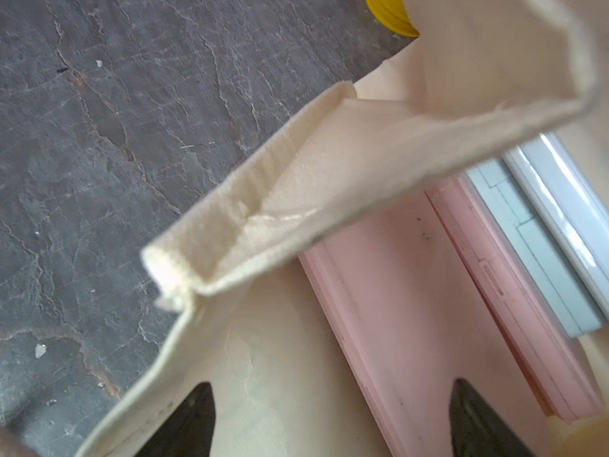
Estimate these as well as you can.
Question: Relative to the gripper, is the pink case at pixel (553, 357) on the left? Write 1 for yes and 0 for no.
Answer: 0

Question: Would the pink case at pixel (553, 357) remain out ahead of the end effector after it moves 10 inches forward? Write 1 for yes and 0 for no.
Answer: 0

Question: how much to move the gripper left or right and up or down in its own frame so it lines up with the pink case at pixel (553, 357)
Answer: right 6.2 inches and down 4.1 inches

